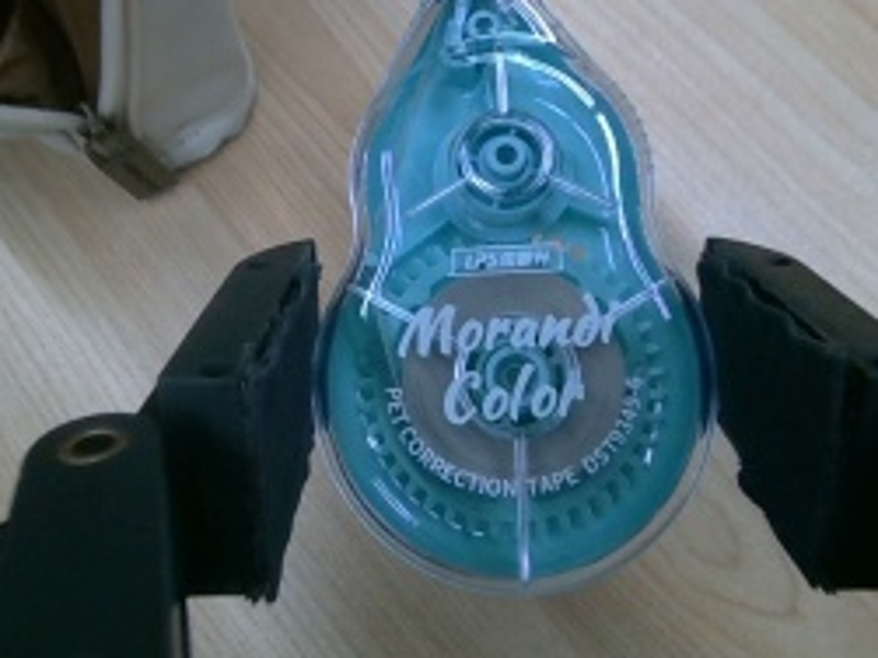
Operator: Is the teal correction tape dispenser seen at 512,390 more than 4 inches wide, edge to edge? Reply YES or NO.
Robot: NO
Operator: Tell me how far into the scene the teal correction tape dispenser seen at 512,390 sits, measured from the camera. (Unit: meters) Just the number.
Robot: 0.082
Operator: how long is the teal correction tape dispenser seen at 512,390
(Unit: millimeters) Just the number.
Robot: 63
